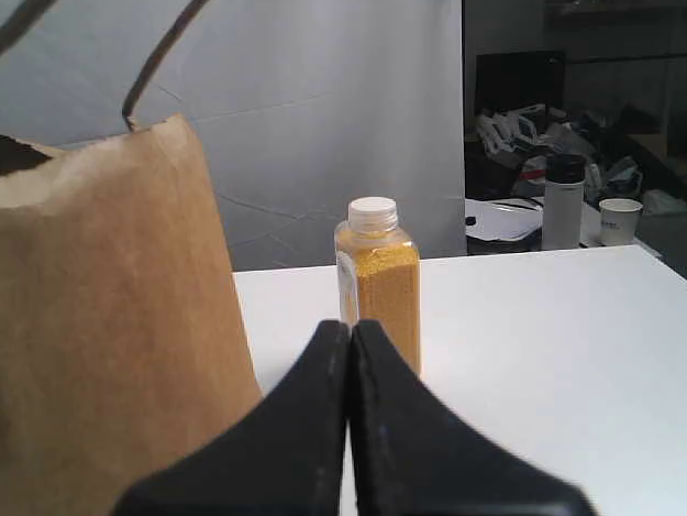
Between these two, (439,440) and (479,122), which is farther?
(479,122)

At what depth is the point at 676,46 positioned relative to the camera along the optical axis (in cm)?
314.1

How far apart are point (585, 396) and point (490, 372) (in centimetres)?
7.7

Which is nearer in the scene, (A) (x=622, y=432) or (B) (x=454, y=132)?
(A) (x=622, y=432)

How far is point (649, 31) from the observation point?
3147 millimetres

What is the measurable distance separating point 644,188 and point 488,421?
10.604 feet

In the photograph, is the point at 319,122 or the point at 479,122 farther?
the point at 479,122

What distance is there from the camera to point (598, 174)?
3.06 metres

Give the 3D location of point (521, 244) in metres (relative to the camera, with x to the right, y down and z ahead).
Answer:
(0.350, -0.026, 1.070)

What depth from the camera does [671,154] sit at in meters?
3.32

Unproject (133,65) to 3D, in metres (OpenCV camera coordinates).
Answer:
(-0.361, -0.331, 0.925)

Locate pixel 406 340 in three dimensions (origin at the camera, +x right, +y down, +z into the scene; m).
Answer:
(0.053, 0.070, 0.463)

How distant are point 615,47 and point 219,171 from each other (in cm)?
309.7

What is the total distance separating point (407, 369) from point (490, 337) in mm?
472

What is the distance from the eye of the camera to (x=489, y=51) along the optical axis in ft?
11.29

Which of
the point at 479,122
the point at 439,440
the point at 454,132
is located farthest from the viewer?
the point at 479,122

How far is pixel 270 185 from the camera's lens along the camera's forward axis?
101.3 centimetres

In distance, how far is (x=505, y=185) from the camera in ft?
10.21

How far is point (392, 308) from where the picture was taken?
447mm

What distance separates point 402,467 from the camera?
0.205 ft

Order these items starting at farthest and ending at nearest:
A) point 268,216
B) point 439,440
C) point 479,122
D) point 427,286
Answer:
point 479,122
point 268,216
point 427,286
point 439,440

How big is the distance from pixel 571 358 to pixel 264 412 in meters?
0.49
